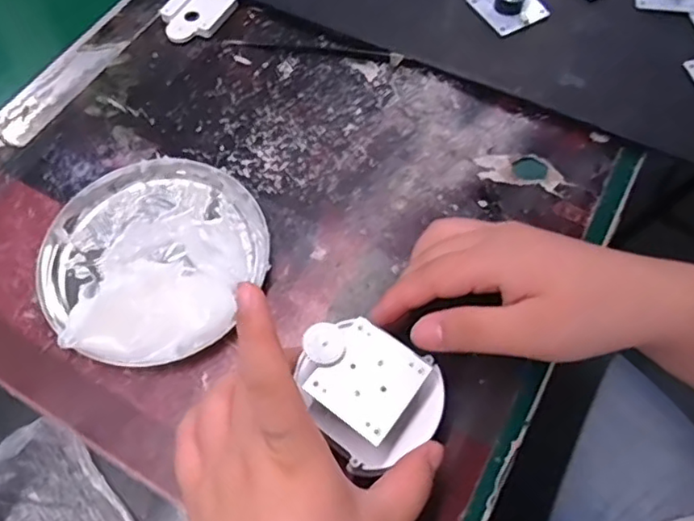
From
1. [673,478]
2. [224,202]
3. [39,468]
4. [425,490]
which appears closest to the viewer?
[425,490]

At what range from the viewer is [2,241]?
0.35 meters

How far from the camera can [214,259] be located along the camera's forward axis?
0.34 m

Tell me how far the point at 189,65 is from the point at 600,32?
0.967 feet

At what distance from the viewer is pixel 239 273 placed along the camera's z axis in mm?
344

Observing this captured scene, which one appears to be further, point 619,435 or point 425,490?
point 619,435

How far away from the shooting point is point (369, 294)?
0.34m

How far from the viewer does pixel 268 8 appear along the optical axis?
441 mm

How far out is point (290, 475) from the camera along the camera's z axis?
227mm

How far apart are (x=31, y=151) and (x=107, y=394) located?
0.18 m

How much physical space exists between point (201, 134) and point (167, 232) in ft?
0.25

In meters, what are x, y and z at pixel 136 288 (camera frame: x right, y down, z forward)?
(-0.112, 0.014, 0.316)

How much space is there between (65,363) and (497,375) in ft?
0.75

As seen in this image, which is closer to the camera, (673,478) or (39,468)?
(39,468)

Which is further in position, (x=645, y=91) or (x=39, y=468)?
(x=645, y=91)

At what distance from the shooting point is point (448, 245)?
29.6 centimetres

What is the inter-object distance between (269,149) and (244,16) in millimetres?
126

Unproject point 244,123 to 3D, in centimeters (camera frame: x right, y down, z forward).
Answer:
(-6.9, -9.2, 39.8)

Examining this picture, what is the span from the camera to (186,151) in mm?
387

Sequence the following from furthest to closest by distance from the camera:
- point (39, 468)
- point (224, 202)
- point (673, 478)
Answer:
1. point (673, 478)
2. point (224, 202)
3. point (39, 468)

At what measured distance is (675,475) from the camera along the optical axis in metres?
0.48

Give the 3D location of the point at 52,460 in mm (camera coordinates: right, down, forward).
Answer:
(-145, 98, 295)

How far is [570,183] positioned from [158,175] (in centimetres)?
25.7
